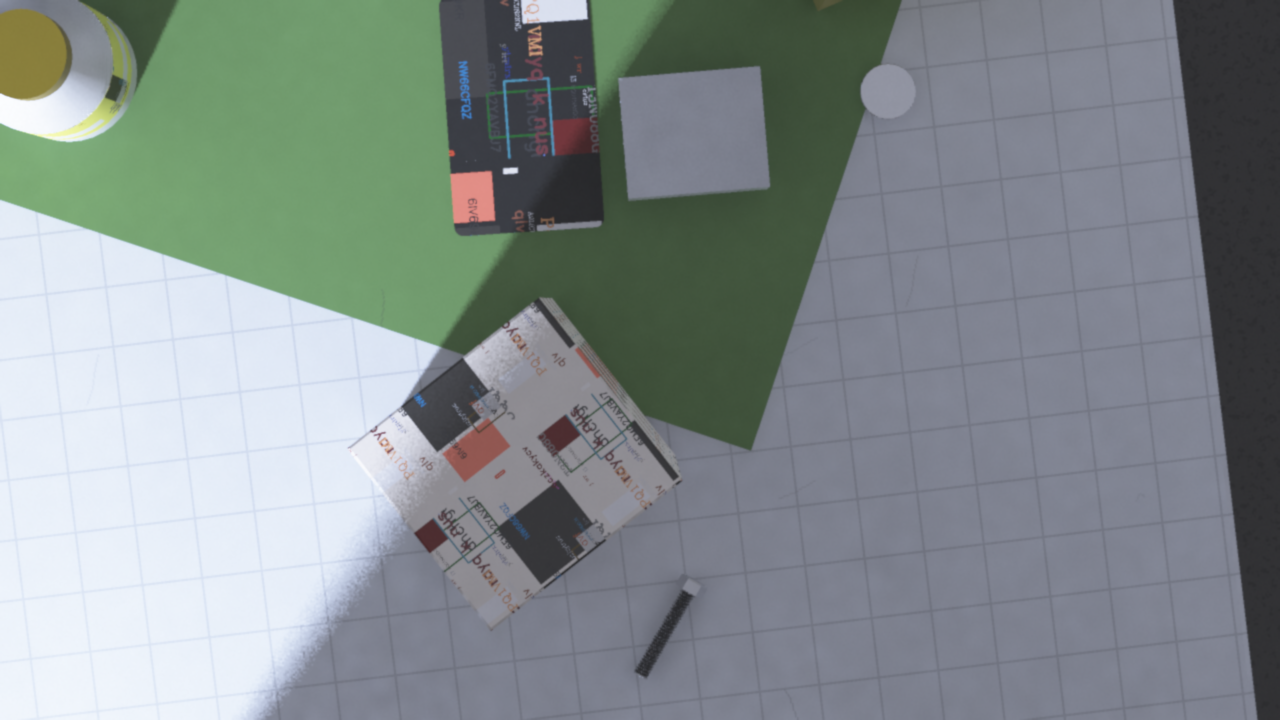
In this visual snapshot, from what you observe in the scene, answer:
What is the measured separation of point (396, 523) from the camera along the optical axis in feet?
4.402

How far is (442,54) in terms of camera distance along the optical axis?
1.337 metres

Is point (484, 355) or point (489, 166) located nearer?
point (484, 355)

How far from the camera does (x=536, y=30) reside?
133.7 cm

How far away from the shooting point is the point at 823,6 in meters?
1.324

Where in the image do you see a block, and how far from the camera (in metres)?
(694, 133), 1.308 metres

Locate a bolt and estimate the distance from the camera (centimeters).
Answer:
(670, 623), 133.6 centimeters

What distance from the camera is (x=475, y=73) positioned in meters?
1.337

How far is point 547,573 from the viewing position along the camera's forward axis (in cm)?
114.9

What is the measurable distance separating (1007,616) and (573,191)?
21.9 centimetres

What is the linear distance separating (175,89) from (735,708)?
0.300 m

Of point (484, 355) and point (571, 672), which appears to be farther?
point (571, 672)

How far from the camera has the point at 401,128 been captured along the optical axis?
133.9 centimetres

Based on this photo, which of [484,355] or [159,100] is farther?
[159,100]

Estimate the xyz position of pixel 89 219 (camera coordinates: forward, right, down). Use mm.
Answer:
(1339, -198, -51)

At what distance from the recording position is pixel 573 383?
45.20 inches

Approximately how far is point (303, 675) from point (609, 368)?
15.6 cm

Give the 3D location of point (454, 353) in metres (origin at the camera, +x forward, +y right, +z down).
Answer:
(1.341, -0.067, -0.002)

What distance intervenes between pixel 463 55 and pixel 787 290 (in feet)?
0.472
